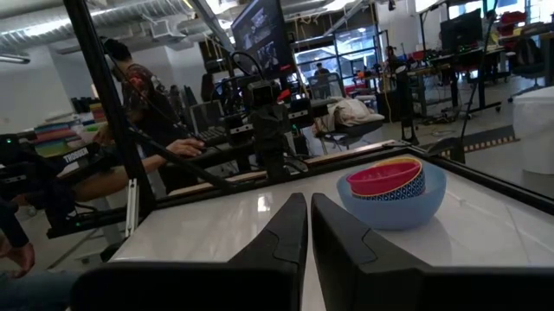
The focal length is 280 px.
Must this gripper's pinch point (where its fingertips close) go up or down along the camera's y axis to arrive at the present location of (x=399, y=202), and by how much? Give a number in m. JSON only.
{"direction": "down", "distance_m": 0.045}

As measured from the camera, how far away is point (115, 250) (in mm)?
593

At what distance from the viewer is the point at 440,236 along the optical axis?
0.39m

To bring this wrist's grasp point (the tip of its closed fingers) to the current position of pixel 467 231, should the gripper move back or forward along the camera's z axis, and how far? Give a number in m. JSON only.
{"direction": "forward", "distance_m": 0.278}

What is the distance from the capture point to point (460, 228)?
15.68 inches

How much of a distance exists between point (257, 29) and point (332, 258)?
134.4cm

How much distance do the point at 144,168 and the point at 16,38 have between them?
4117 millimetres

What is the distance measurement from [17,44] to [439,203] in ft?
15.64

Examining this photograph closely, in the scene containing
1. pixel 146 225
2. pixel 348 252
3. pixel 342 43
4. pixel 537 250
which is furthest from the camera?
pixel 342 43

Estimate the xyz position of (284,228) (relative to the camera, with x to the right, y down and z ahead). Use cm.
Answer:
(0.2, 1.9, 7.5)

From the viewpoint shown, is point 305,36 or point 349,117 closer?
point 349,117

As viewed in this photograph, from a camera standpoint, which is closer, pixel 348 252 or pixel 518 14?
pixel 348 252

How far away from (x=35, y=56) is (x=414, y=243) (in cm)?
476.5

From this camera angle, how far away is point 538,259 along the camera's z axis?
0.32 metres

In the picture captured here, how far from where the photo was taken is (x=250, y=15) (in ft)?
4.26

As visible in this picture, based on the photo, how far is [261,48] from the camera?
1280 millimetres

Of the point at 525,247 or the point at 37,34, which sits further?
the point at 37,34

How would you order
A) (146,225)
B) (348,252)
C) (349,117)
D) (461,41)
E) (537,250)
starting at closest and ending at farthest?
1. (348,252)
2. (537,250)
3. (146,225)
4. (349,117)
5. (461,41)

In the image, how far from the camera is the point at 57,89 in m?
3.65

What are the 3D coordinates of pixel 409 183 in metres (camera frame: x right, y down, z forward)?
(0.189, 0.039, 0.404)

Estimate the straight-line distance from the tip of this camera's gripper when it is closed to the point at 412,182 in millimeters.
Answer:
350

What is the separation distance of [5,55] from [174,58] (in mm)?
1990

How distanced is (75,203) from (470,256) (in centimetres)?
94.6

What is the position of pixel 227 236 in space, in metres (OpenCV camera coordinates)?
(-0.098, 0.152, 0.536)

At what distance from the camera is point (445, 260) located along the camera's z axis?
347mm

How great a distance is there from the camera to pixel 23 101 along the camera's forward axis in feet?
11.35

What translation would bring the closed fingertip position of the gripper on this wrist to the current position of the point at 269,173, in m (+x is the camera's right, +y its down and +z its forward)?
(-0.034, 0.026, 0.651)
